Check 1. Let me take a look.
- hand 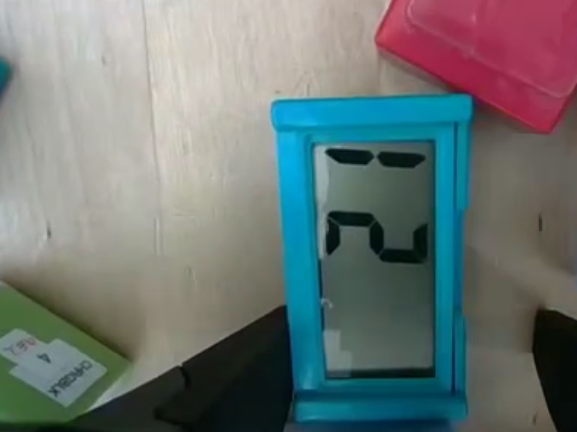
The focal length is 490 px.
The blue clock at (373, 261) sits 9 centimetres from the camera.
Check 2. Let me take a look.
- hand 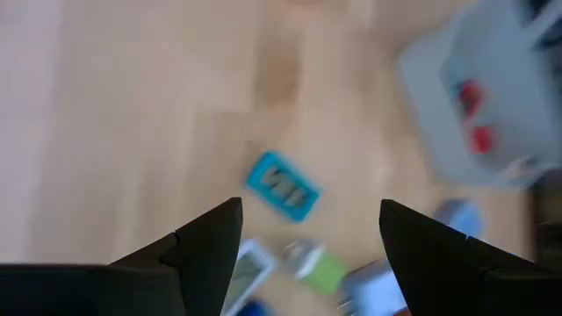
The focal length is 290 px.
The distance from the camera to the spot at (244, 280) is 23 centimetres.
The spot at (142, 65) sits 22 centimetres from the camera.
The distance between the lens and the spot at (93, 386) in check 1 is 11 centimetres.
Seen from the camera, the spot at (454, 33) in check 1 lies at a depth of 8 centimetres.
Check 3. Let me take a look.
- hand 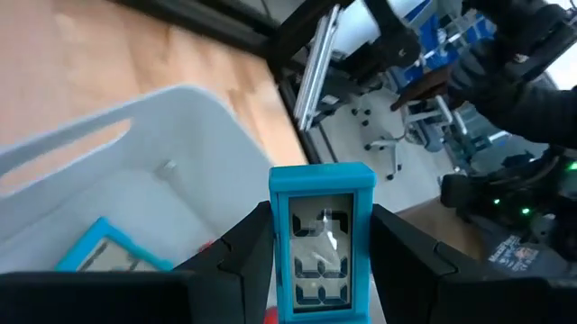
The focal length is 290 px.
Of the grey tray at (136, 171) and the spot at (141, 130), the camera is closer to the spot at (141, 130).
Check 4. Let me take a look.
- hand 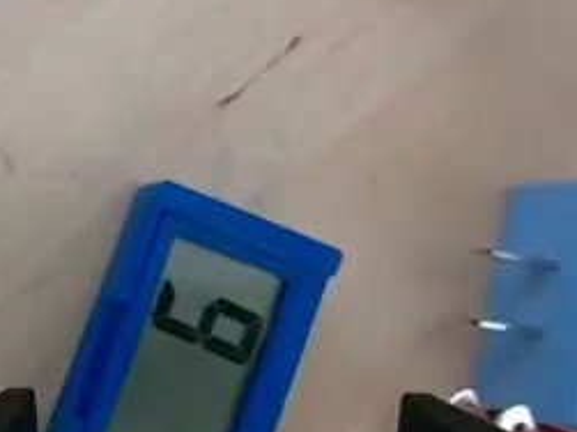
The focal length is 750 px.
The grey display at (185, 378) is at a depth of 13 centimetres.
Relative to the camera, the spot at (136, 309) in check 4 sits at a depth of 12 centimetres.
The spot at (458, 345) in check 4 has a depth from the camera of 16 centimetres.
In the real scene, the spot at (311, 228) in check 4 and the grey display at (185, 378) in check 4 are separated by 4 centimetres, point to point.
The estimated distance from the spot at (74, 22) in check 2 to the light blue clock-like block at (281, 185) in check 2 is 20 centimetres.
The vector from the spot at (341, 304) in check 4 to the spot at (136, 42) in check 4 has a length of 6 centimetres.
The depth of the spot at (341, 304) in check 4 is 15 centimetres.
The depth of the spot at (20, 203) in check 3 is 13 centimetres.
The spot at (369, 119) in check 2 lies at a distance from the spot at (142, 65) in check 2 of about 23 centimetres.
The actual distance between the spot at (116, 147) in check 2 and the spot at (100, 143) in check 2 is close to 1 centimetre.
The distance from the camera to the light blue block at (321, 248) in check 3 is 10 centimetres.
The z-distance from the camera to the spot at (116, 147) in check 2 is 21 centimetres.
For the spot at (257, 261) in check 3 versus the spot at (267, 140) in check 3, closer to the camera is the spot at (257, 261) in check 3.
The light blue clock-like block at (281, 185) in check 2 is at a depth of 26 centimetres.
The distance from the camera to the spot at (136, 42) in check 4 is 13 centimetres.
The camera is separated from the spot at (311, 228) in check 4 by 15 centimetres.
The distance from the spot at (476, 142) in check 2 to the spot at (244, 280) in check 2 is 35 centimetres.
